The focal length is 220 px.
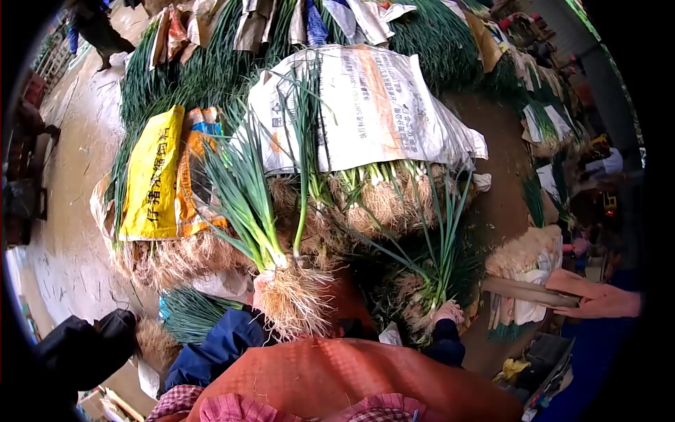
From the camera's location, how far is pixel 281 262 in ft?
1.194

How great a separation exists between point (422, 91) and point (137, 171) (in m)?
1.105

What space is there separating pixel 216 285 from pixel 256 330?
91.3cm

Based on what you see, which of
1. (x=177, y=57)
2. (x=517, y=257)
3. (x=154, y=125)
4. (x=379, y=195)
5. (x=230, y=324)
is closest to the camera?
(x=230, y=324)

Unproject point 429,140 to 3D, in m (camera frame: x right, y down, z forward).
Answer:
(0.298, -0.178, 0.594)

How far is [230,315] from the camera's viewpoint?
0.314 meters

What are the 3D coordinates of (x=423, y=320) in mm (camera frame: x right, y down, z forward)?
(289, 384, 560)

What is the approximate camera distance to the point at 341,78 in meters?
0.624

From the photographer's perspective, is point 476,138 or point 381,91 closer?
point 381,91

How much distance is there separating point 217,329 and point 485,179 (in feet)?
5.574

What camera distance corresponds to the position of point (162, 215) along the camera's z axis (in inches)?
22.01

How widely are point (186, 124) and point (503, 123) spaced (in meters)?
2.750

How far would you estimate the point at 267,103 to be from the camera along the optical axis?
0.642 metres

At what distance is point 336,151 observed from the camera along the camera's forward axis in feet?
1.938

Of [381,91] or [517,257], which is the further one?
[517,257]

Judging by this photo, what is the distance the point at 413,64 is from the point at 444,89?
114.9 cm

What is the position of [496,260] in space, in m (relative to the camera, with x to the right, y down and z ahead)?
(1.389, 0.525, 1.380)

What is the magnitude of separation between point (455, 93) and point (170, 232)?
2312 mm

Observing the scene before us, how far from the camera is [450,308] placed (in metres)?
0.465

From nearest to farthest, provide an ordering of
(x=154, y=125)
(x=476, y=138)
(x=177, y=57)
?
(x=154, y=125), (x=476, y=138), (x=177, y=57)

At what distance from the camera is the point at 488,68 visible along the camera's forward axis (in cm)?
138.7

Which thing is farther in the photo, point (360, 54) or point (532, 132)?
point (532, 132)

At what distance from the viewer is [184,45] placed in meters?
0.848
